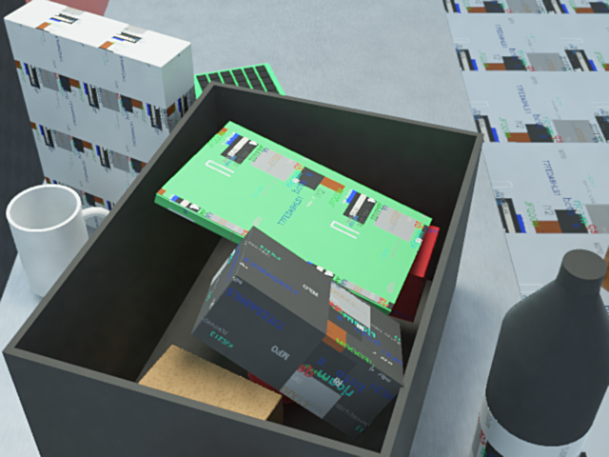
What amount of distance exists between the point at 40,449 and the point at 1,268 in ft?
4.123

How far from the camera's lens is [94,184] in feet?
3.279

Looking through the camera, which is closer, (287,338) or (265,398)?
(287,338)

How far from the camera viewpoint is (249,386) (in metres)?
0.814

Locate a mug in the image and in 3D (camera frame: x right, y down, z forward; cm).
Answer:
(51, 243), at (-27.7, 1.6, 91.2)

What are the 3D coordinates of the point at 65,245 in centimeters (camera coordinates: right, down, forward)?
(-26.5, 1.8, 92.3)

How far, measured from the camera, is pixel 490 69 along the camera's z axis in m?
2.777

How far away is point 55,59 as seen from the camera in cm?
89.5

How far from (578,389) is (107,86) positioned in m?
0.562

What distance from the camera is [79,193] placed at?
3.370 ft

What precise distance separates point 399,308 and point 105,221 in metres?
0.301

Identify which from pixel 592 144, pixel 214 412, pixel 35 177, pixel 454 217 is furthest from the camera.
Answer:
pixel 592 144

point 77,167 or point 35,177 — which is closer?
point 77,167

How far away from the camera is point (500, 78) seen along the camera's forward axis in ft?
8.971

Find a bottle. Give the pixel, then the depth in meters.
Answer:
[548, 367], 0.595 meters

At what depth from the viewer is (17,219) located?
94.7cm

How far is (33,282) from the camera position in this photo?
958mm

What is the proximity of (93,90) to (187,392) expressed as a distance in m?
0.340

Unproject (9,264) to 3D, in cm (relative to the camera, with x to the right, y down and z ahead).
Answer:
(-68.6, 8.3, 193.1)
